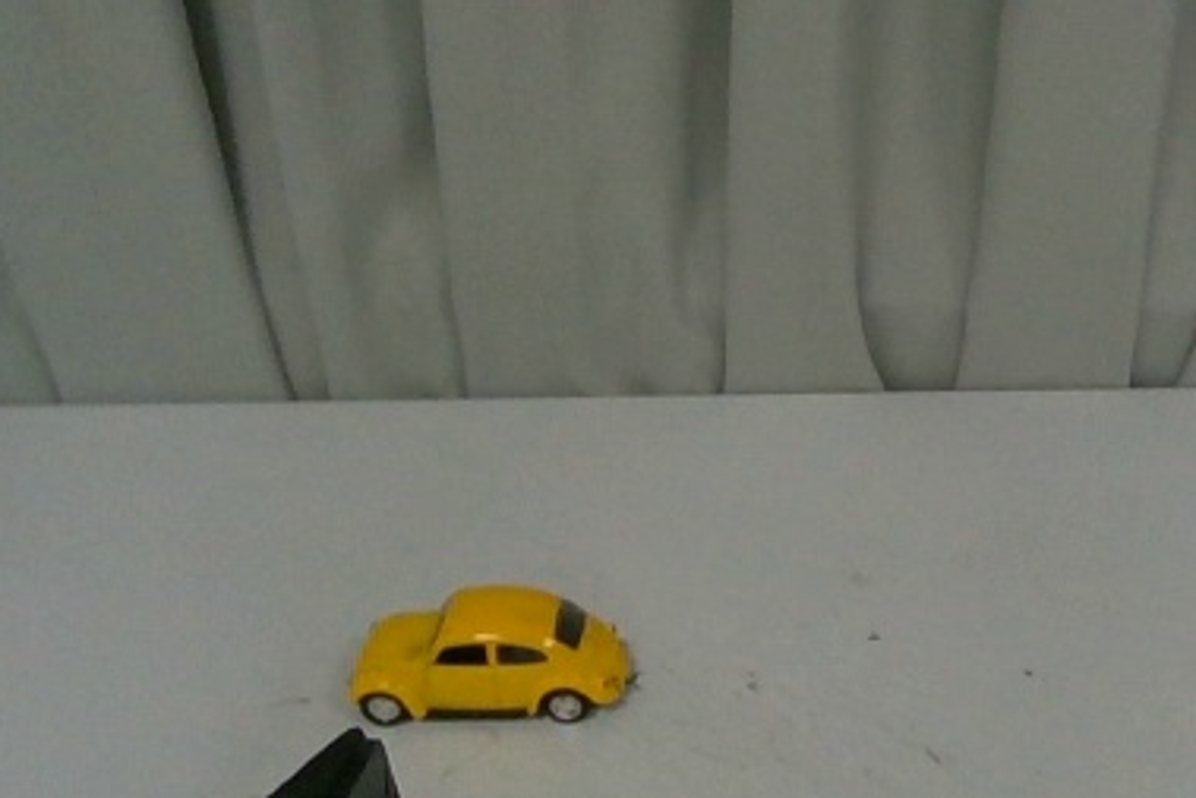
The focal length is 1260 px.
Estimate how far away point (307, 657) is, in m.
0.517
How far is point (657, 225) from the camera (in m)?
0.619
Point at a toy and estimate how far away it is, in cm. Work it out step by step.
Pixel: (500, 648)
Opposite edges: (360, 657), (625, 652)
Size in the image = √((625 - 360)² + (657 - 652)²) = 265 px
True size ≈ 9.6 cm
Distance from the camera = focal length × true size / size in the image = 1260 × 9.6 / 265 = 45.6 cm
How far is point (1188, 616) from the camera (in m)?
0.542
